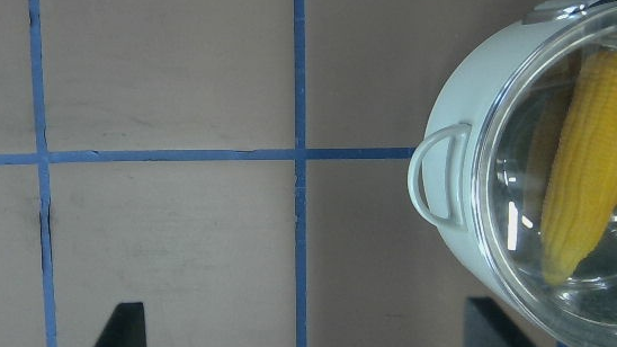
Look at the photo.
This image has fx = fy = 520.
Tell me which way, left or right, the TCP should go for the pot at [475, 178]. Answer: Right
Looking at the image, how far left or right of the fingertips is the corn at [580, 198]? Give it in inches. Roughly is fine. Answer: Right 9 in
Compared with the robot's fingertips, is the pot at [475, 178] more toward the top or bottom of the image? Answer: Top
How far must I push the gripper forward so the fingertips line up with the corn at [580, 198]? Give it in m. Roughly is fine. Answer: Approximately 0.22 m
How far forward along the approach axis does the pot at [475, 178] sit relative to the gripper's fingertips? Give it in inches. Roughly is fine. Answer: Approximately 7 in
